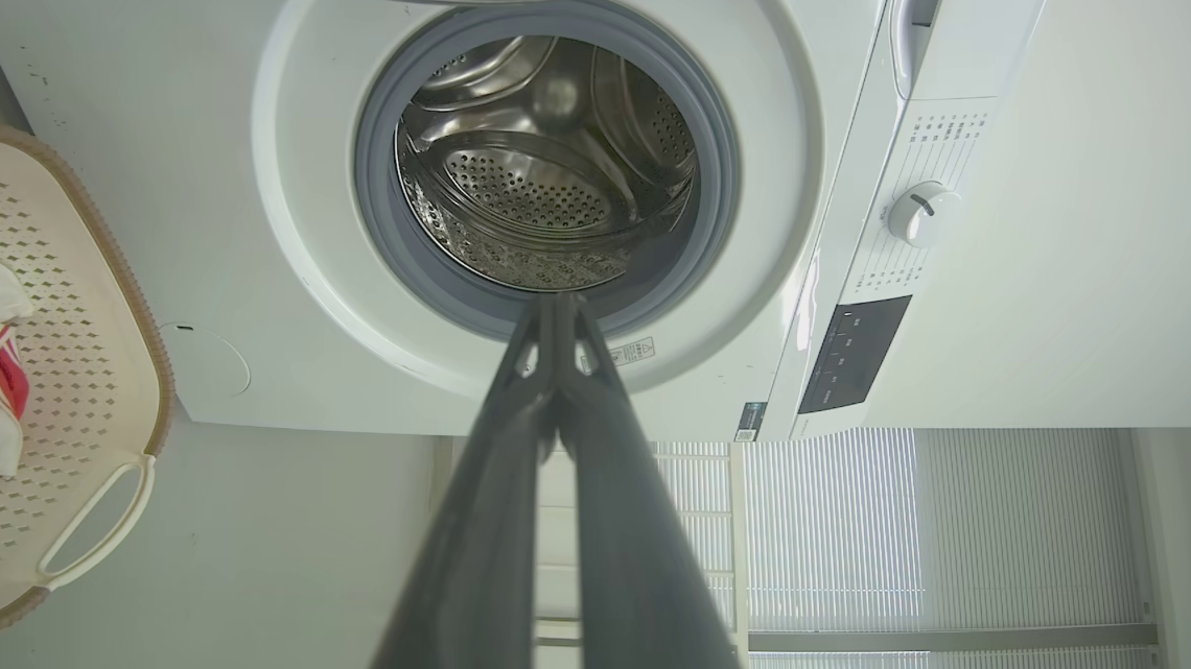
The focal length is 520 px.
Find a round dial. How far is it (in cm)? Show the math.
Location: (925, 211)
Edge pixels: (904, 241), (942, 185)
Apparent size = √((942 − 904)² + (241 − 185)²) = 68 px
True size ≈ 5.6 cm
Depth = focal length × true size / apparent size = 520 × 5.6 / 68 = 42.8 cm
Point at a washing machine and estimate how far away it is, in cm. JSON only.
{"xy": [497, 80], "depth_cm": 77.4}
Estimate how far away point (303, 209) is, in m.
0.480
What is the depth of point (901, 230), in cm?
44.8
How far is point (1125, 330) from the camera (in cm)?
55.7
